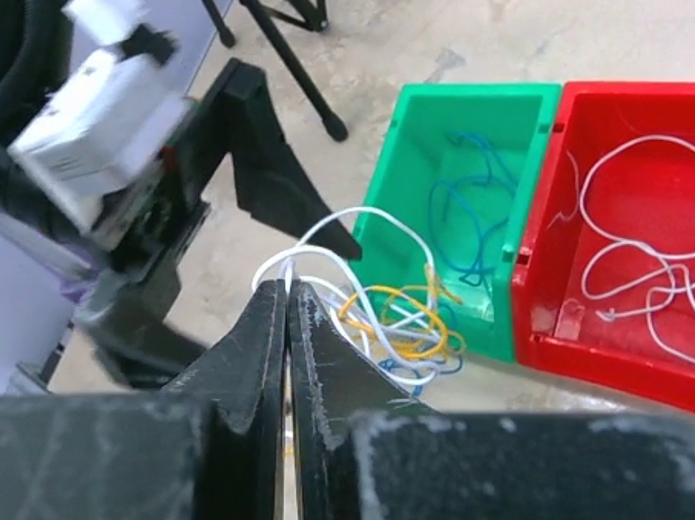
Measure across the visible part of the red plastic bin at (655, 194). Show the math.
Actual size ≈ 18.1 cm
Edge pixels: (622, 391), (672, 83)
Apparent size = √((672 − 622)² + (391 − 83)²) = 312 px
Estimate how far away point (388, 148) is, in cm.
45.4
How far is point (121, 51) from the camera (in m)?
0.193
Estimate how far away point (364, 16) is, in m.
0.642
